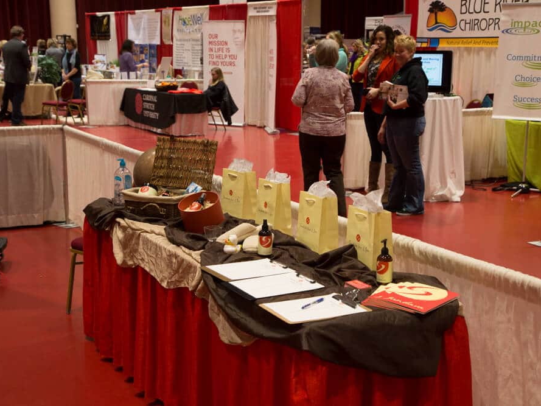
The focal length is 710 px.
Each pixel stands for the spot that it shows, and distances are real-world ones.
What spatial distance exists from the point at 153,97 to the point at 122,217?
7.64 metres

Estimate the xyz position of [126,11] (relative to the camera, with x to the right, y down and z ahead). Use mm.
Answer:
(-3598, -4789, 17906)

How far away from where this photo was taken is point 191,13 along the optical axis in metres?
13.9

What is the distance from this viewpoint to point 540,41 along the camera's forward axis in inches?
235

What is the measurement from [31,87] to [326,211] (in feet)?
35.1

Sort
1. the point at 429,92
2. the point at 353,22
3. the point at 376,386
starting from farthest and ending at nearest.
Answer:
the point at 353,22, the point at 429,92, the point at 376,386

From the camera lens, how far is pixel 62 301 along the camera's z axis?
4193 mm

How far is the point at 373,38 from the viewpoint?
19.2ft

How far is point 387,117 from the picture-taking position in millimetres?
5419

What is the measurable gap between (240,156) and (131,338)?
5.57 meters

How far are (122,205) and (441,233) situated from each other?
279cm

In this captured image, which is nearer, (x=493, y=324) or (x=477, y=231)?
(x=493, y=324)

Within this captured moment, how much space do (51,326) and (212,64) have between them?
8848mm

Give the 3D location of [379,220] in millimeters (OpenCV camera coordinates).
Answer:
(346, 54, 2258)

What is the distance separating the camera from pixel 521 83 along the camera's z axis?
614cm

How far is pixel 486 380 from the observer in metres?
2.09

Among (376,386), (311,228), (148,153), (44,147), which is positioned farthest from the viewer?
(44,147)

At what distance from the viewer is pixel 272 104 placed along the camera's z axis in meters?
11.2

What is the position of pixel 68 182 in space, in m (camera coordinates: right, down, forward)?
(-1.66, -0.17, 5.88)

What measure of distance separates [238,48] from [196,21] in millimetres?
2523

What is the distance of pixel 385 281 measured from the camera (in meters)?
2.16

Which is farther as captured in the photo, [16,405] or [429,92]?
[429,92]

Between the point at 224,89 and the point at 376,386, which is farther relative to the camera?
the point at 224,89
